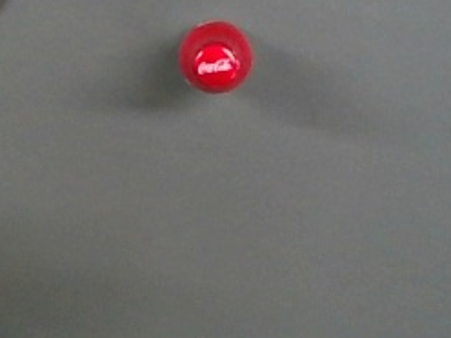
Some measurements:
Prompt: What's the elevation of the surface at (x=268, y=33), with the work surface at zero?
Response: Approx. 0.0 in

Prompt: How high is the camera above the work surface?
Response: Approx. 23.6 in

